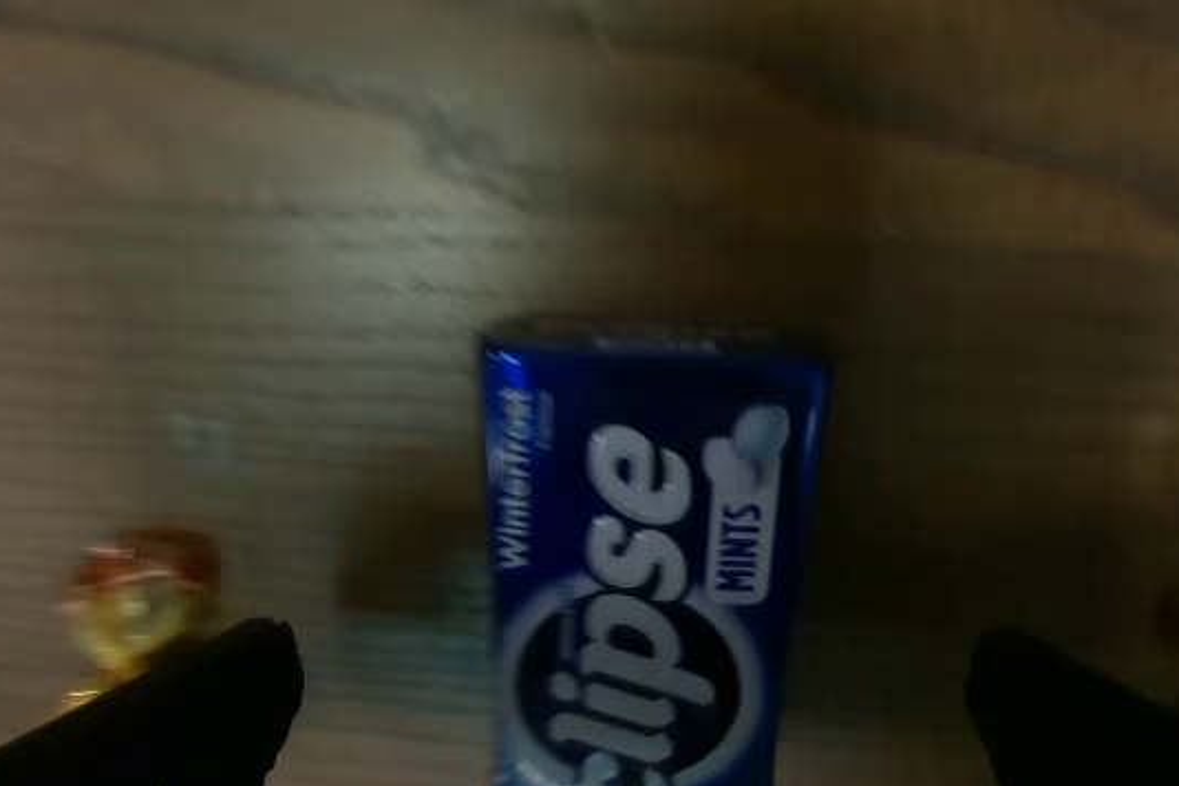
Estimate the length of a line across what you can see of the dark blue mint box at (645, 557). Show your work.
Real size: about 3.4 cm
Edge pixels: (493, 557), (800, 557)
Size in the image = 800 - 493 = 307 px
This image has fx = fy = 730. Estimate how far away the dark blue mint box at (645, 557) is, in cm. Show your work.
Depth = focal length * real size / size in the image = 730 * 3.4 / 307 = 8.1 cm
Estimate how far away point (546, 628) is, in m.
0.081
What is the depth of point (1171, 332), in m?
0.096
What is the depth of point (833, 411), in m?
0.099
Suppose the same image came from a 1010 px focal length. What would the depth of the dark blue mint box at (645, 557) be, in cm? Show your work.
Depth = focal length * real size / size in the image = 1010 * 3.4 / 307 = 11.2 cm
